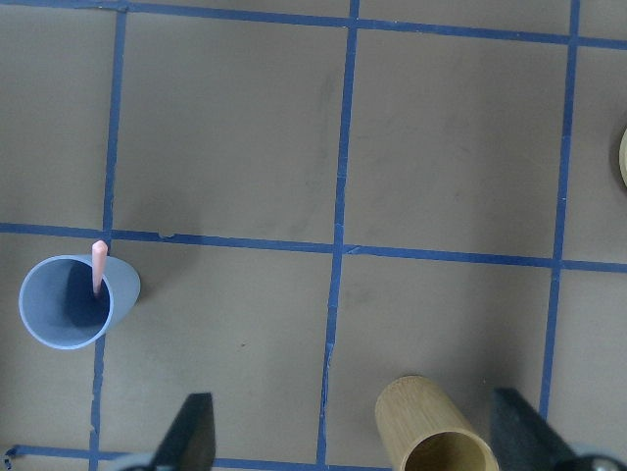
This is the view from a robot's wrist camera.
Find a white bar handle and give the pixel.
not in this picture
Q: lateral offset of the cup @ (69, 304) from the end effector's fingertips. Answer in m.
left: 0.251
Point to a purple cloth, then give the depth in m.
not in this picture
